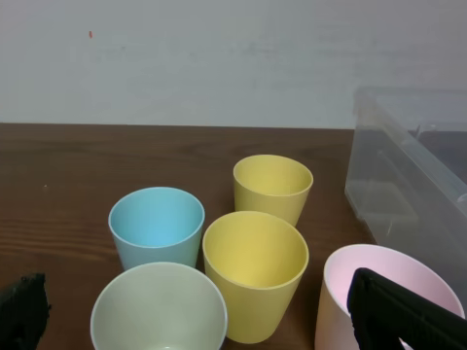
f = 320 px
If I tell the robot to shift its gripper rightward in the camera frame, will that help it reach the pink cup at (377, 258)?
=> yes
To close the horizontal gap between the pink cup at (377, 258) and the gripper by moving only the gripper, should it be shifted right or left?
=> right
